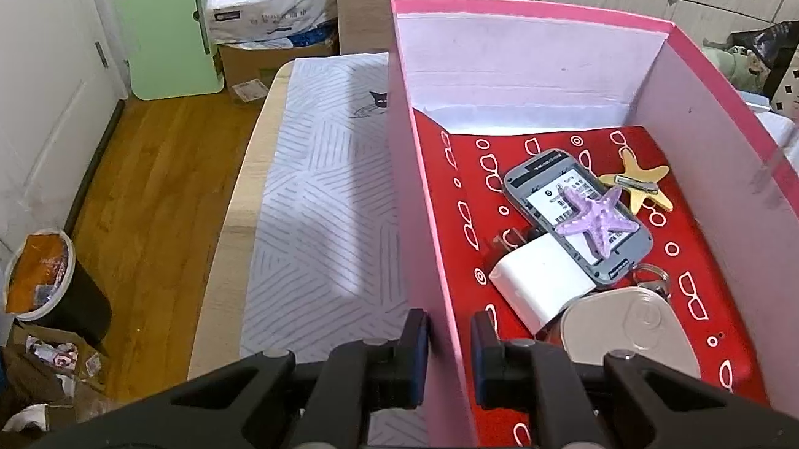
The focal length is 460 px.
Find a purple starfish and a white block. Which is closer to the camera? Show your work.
Purple starfish: at (596, 219), depth ≈ 27.5 cm
White block: at (538, 281), depth ≈ 24.1 cm
Compare the depths: 24.1 < 27.5
Answer: white block
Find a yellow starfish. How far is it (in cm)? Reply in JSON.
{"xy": [639, 183], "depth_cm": 30.3}
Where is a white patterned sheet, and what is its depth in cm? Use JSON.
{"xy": [326, 204], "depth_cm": 29.1}
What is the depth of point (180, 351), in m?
0.910
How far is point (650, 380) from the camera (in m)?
0.081
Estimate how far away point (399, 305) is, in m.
0.252
